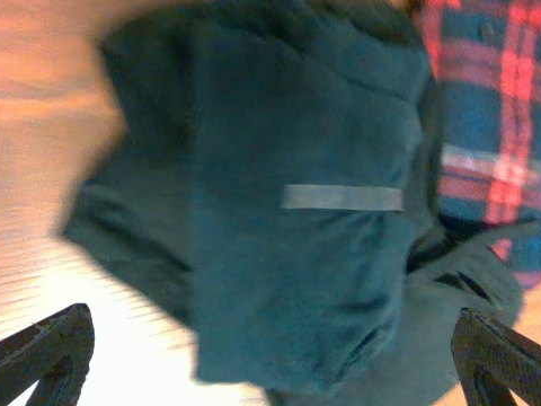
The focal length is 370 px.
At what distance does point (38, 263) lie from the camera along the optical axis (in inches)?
8.91

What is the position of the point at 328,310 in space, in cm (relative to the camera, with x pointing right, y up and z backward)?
(3.6, -6.6, -22.5)

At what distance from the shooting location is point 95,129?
232 millimetres

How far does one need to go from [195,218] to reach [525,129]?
0.819ft

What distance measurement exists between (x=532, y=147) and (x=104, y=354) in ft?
1.117

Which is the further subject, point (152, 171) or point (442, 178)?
point (442, 178)

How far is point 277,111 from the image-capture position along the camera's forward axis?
21.0 cm

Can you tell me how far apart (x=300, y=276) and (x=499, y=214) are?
165 mm

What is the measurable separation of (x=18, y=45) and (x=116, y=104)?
0.206 feet

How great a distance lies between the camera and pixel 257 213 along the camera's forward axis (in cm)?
21.2

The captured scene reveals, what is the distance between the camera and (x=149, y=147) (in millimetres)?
231

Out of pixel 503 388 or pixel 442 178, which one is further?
pixel 442 178

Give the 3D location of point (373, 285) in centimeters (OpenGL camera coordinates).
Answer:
(6.4, -5.1, -22.7)

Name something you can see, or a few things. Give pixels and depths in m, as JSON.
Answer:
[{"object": "plaid garment", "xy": [500, 124], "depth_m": 0.264}]

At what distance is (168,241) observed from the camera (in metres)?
0.232

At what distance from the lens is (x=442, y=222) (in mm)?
268

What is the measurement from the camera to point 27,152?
22.1cm

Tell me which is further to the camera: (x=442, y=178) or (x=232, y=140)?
(x=442, y=178)
